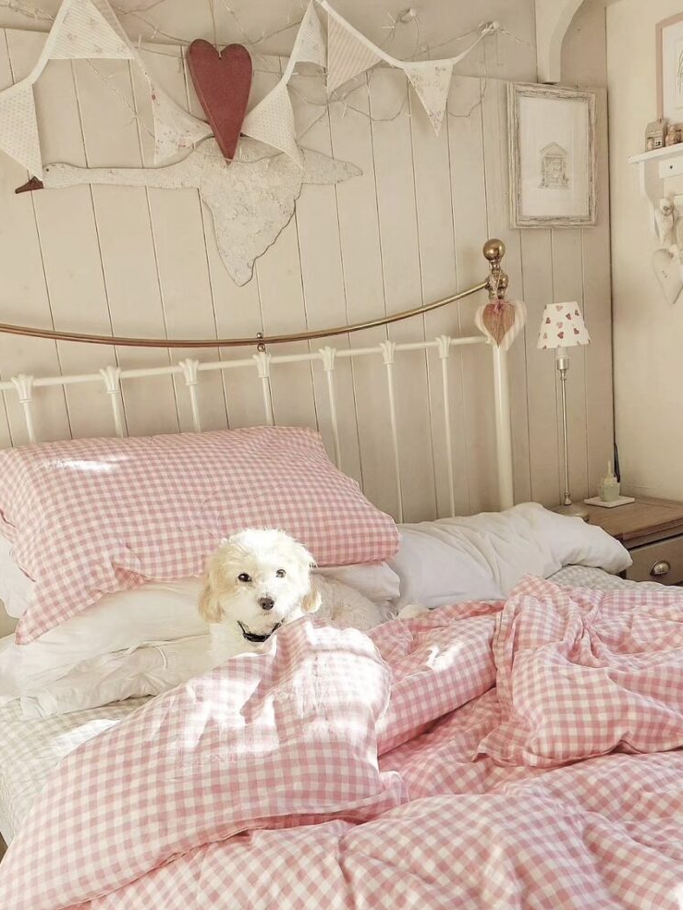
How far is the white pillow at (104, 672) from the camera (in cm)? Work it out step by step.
Edges: (20, 700), (211, 661)
True size ~ 33.7 cm
Size in pixels = sqrt((211 - 20)**2 + (700 - 661)**2) = 195 px
Focal length ~ 830 px
Depth = focal length * true size / size in pixels = 830 * 33.7 / 195 = 143.4 cm
